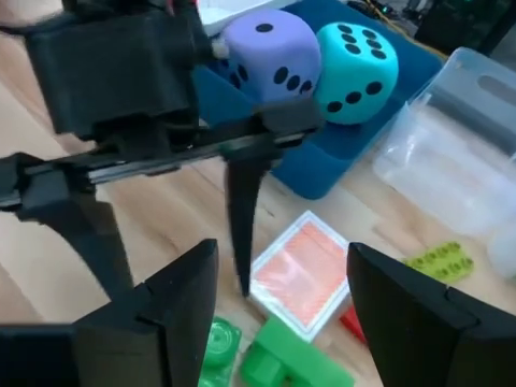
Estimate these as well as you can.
**If an editor dragged the two together until they overlapped, respecting occlusion by depth, which of the purple die at (273, 66) or the green brick at (283, 359) would stay fully visible?**
The green brick.

**Someone says the green brick at (283, 359) is nearer to the camera than the purple die at (273, 66). Are they right?**
Yes.

